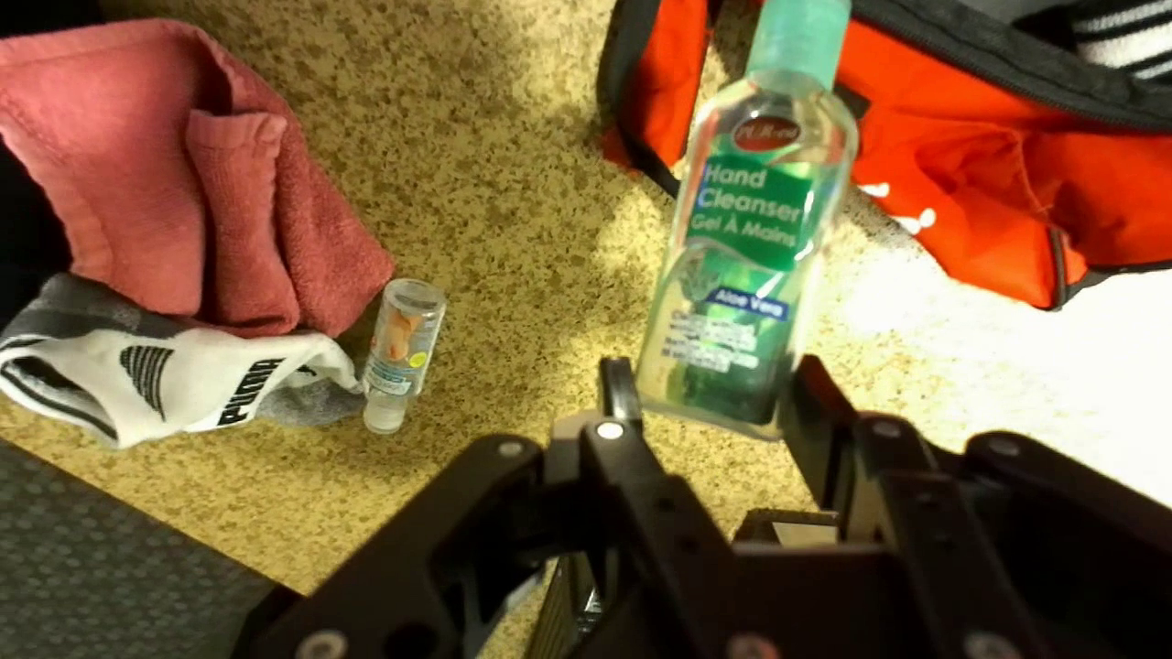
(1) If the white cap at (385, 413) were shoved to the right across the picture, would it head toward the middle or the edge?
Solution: The middle.
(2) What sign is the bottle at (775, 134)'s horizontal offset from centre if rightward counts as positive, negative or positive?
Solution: Positive.
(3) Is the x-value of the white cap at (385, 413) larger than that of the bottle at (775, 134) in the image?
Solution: No.
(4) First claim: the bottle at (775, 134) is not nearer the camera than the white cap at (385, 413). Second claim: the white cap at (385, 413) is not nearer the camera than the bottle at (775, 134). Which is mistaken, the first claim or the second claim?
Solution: The first claim.
